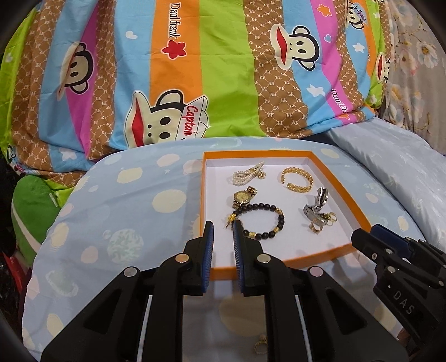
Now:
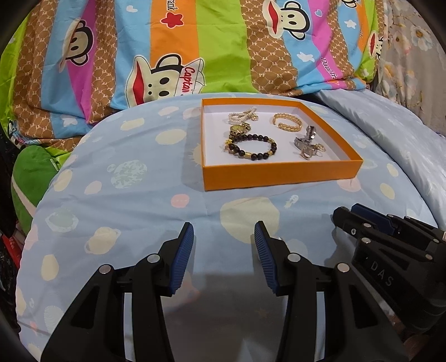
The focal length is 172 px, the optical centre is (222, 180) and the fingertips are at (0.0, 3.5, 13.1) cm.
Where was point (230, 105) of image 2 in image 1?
[235, 160]
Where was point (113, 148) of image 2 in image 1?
[108, 208]
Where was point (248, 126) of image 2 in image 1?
[254, 191]
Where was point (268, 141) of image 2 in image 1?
[275, 211]
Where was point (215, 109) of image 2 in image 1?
[218, 163]
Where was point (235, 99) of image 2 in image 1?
[240, 152]
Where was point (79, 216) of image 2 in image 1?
[79, 284]
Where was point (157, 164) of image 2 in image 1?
[154, 238]
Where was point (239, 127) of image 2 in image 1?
[244, 194]
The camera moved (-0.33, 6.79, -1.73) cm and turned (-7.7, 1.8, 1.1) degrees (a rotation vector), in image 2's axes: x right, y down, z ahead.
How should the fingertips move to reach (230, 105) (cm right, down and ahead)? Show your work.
In image 1: (235, 160)
Lens distortion: too large to triangulate
Depth by eye ≈ 31.2 cm
Right of the camera ≈ 1.6 cm
Down from the camera ≈ -14.6 cm
From the fingertips = (right, down, depth) - fingertips = (1.6, -14.6, 31.2) - (0.0, 3.5, 13.1) = (1.6, -18.1, 18.1) cm
Would closing now pinch that exact spot? no
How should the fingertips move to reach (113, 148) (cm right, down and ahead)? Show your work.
In image 1: (108, 208)
Lens distortion: too large to triangulate
Depth by eye ≈ 23.7 cm
Right of the camera ≈ -18.0 cm
Down from the camera ≈ -5.3 cm
From the fingertips = (right, down, depth) - fingertips = (-18.0, -5.3, 23.7) - (0.0, 3.5, 13.1) = (-18.0, -8.8, 10.6) cm
Would closing now pinch that exact spot? no
